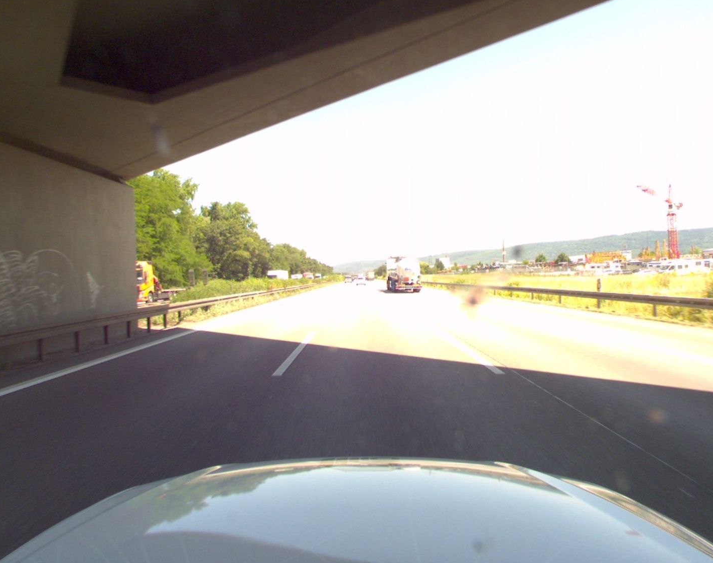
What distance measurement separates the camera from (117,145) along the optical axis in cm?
1180

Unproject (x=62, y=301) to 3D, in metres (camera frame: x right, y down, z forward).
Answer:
(-7.20, 0.49, 11.87)

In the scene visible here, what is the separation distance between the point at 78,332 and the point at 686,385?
476 inches

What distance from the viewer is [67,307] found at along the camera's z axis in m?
12.1

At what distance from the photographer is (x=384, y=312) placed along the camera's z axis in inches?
810

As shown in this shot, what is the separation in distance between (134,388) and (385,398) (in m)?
3.61

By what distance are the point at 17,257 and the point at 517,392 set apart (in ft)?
33.8

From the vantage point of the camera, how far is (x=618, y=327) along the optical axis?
44.9 feet

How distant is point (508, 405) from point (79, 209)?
11856mm

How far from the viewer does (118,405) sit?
5881 millimetres

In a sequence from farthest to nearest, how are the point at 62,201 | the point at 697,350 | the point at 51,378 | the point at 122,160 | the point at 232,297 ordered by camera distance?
the point at 232,297 → the point at 122,160 → the point at 62,201 → the point at 697,350 → the point at 51,378

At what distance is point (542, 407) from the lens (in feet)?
18.3

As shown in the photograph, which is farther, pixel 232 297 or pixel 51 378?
pixel 232 297

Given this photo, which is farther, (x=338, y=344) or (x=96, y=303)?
(x=96, y=303)

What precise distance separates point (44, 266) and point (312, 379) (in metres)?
7.85

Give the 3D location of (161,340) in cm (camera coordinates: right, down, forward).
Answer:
(-486, 144, 1214)

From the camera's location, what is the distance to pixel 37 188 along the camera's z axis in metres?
11.1

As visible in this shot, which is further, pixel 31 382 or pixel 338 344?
pixel 338 344

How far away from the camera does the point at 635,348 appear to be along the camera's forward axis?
389 inches

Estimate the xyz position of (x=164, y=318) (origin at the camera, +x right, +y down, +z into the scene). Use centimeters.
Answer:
(-717, 136, 1816)

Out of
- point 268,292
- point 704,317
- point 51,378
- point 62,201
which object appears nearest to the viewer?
point 51,378

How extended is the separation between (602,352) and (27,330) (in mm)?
10918

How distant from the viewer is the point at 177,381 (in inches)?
283
